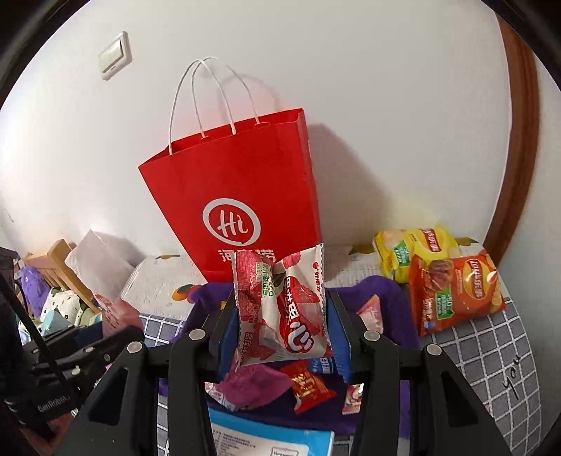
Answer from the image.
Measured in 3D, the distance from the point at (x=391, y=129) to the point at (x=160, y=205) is 38.3 cm.
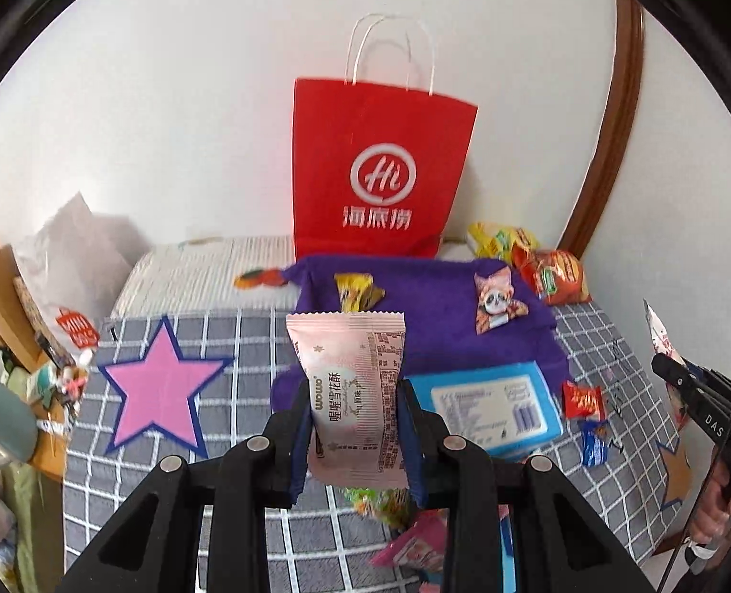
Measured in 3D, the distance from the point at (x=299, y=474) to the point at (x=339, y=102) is 33.5 cm.
